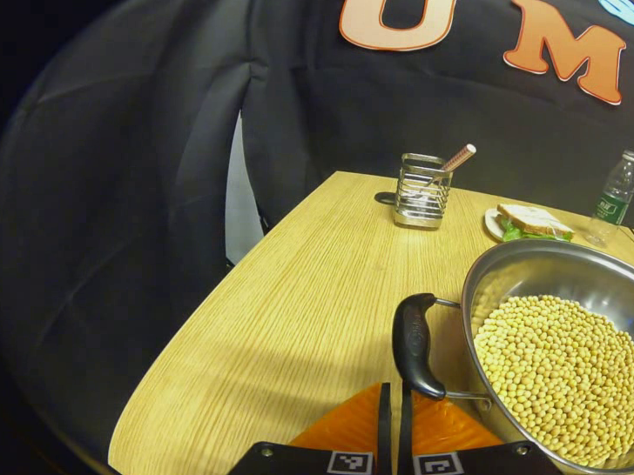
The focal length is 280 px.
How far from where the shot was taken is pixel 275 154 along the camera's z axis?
0.758 m

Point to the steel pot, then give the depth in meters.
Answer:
[591,355], 0.136 meters

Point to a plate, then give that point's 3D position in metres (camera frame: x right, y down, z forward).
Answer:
(493,225), at (0.287, -0.026, 0.391)

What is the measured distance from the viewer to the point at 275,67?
644 millimetres

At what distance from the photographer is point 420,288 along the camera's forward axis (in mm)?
269

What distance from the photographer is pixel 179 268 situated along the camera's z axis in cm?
62.7

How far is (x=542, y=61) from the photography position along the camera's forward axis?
1.237ft

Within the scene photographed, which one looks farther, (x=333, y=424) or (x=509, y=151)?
(x=509, y=151)

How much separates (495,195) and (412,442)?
2.423ft

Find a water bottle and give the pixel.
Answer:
(613, 196)

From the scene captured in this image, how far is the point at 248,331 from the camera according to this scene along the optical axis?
0.214 meters

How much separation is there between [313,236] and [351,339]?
18.1 centimetres

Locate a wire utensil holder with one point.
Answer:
[421,190]

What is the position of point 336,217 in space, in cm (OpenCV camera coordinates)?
(2.8, -3.3, 41.3)

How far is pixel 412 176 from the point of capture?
0.379m

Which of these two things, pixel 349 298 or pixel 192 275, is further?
pixel 192 275

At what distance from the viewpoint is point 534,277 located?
22.7 cm

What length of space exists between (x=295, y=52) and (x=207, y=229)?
23.62 inches

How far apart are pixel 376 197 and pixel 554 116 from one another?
0.536 metres

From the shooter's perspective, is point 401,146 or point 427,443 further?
point 401,146

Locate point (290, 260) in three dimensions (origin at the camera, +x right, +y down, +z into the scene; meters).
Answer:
(-0.030, 0.029, 0.309)

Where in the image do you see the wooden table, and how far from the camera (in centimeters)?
(288, 322), 22.4 centimeters
